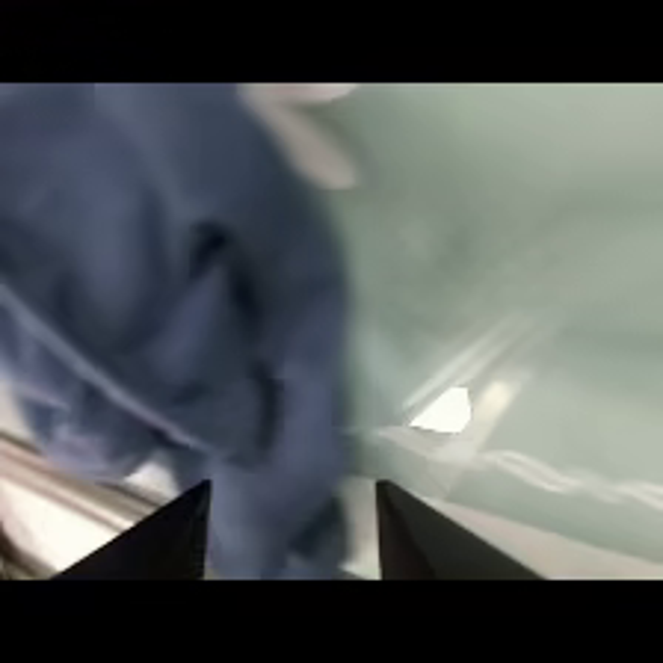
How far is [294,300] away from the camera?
21.7 cm

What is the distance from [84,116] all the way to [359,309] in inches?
4.60

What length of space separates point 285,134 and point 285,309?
55mm

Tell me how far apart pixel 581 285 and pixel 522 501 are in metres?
0.07

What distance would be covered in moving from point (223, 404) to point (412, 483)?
7.0 cm

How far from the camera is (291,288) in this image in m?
0.21

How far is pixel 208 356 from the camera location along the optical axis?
22.8 centimetres

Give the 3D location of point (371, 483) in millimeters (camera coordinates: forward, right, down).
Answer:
(239, 30, 41)

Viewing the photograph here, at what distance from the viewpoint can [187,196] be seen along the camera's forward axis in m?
0.21

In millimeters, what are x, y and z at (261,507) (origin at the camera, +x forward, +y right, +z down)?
(259, -10, 53)

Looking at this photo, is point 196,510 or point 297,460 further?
point 297,460

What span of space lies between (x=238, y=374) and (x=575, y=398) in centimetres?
10.9

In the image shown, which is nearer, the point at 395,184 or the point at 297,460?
the point at 395,184

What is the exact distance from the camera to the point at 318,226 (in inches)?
7.90

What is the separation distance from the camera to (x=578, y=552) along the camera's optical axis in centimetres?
19.2

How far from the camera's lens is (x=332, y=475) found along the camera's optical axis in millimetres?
249

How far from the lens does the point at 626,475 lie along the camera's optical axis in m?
0.17

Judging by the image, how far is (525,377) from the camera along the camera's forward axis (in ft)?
0.58

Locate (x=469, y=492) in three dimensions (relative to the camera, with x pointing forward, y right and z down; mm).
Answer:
(210, 56, 39)

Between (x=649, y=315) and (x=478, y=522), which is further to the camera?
(x=478, y=522)

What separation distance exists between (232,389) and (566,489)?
0.11 m
